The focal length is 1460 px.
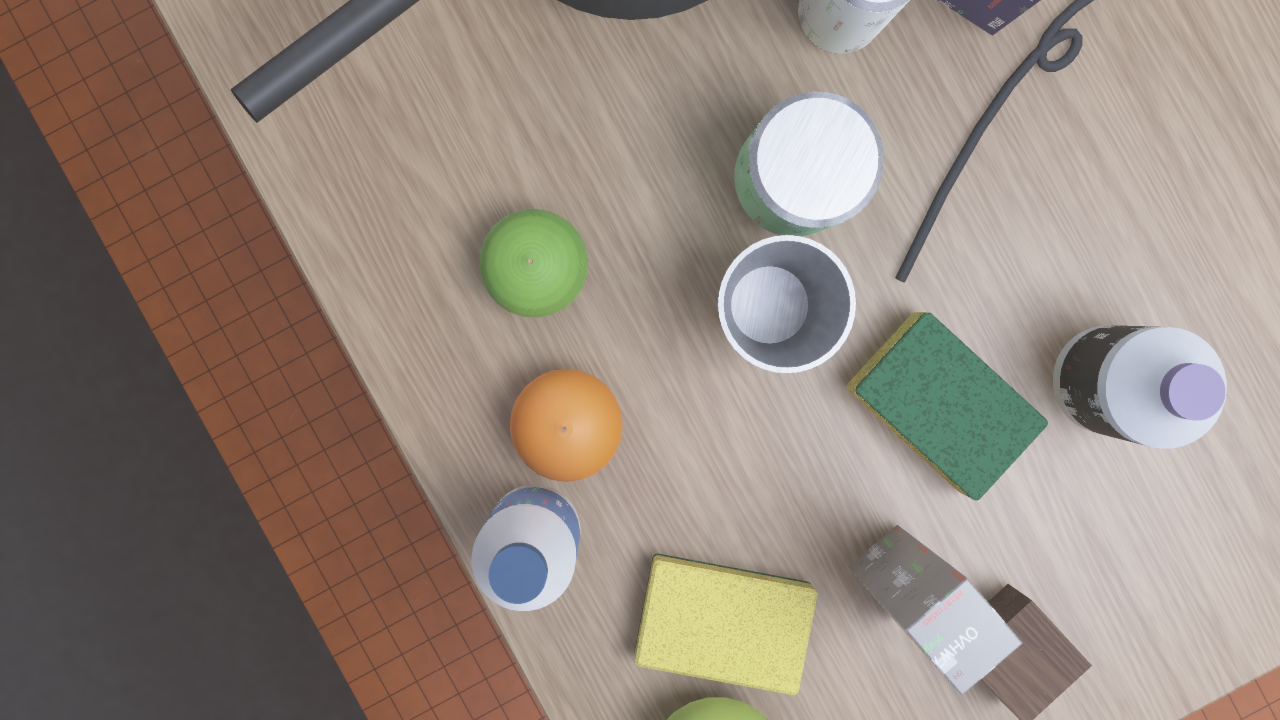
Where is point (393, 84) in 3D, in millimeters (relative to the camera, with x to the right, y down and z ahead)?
(-152, -169, 899)

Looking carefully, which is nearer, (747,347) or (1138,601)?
(747,347)

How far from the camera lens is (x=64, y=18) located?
5.310 feet

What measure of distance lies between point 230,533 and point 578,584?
2.405 ft

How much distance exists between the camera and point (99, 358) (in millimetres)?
1429

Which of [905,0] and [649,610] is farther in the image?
[649,610]

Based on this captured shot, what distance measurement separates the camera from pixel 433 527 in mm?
1644

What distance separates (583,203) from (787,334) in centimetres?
15.0

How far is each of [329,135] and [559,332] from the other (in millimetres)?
186

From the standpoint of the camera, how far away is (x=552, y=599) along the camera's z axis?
799mm

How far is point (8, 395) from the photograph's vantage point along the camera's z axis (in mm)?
1186

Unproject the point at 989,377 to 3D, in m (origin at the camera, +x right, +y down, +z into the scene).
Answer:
(0.208, 0.010, 0.871)

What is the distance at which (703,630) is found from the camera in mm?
885

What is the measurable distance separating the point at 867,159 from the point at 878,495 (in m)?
0.228

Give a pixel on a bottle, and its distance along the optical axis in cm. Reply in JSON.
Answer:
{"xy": [1141, 384], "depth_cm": 79.5}

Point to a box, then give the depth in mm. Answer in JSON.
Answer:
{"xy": [936, 608], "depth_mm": 731}

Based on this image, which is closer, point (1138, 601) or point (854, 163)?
point (854, 163)

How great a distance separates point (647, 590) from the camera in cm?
89.6

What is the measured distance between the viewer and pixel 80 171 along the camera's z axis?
1625 mm
